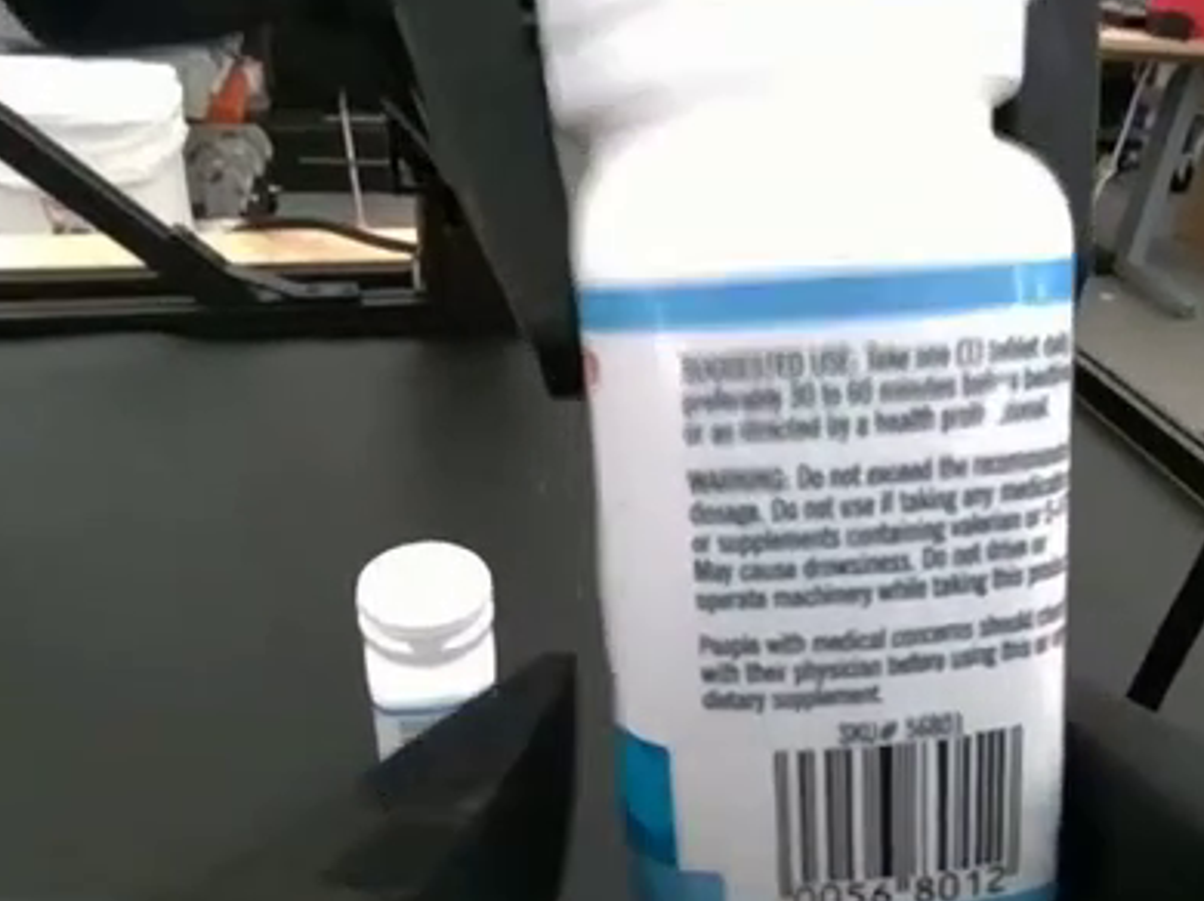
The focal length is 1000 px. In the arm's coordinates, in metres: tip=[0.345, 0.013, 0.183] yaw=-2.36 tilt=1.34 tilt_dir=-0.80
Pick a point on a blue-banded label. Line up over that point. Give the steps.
Blue-banded label: at (831, 575)
Going straight down, the gripper lands at: (777, 686)
Offset right in the image: about 0.000 m
Offset up in the image: about -0.020 m, after correcting for the viewing angle (in raw pixels, the point is above the landing spot)
Image right, in the arm's axes = (cos(yaw), sin(yaw)) = (cos(-2.36), sin(-2.36)) = (-0.710, -0.704)
Image up, in the arm's axes = (-sin(yaw), cos(yaw)) = (0.704, -0.710)
Move = offset right * image right + offset up * image up = 0.000 * (-0.710, -0.704) + (-0.020) * (0.704, -0.710) = (-0.014, 0.014) m
Goal = tip + move = (0.345, 0.013) + (-0.014, 0.014) = (0.331, 0.027) m
Distance to move = sqrt((-0.014)^2 + 0.014^2) = 0.01980 m
Lined up before moving (within 0.02 m)? 0.01980 < 0.02, so yes
